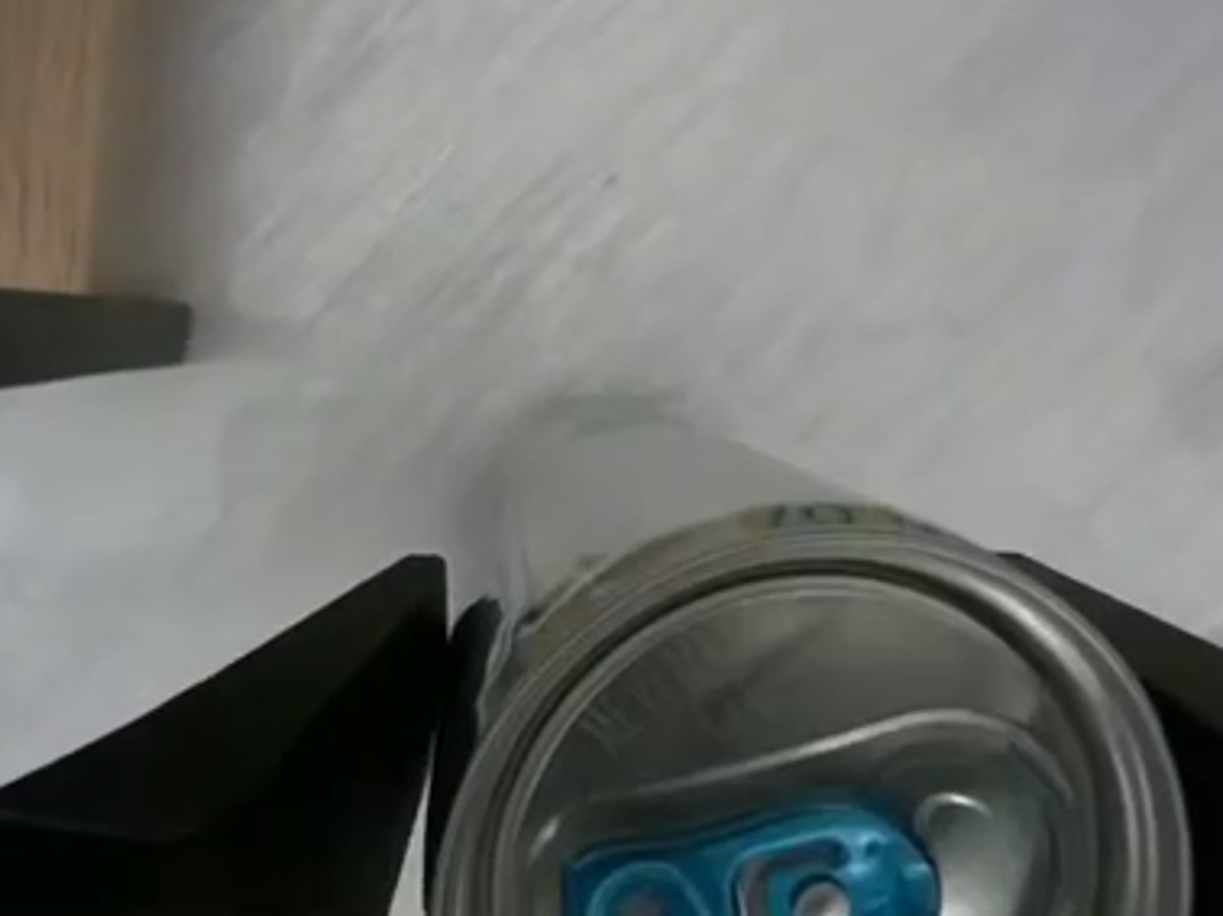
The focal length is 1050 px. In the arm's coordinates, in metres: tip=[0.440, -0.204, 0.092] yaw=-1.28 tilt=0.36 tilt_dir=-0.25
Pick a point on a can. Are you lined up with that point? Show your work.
Can: at (820, 775)
Spot straight below the gripper: (698, 597)
Gap right in the picture ~ 0.000 m
Gap up in the picture ~ -0.006 m
Picture right, in the arm's axes = (cos(yaw), sin(yaw)) = (cos(-1.28), sin(-1.28)) = (0.287, -0.958)
Picture up, in the arm's axes = (-sin(yaw), cos(yaw)) = (0.958, 0.287)
Move = gap right * picture right + gap up * picture up = 0.000 * (0.287, -0.958) + (-0.006) * (0.958, 0.287) = (-0.006, -0.002) m
Goal = tip + move = (0.440, -0.204) + (-0.006, -0.002) = (0.434, -0.206) m
Distance to move = sqrt((-0.006)**2 + (-0.002)**2) = 0.006 m
Lined up (within 0.02 m)? 0.006 < 0.02, so yes
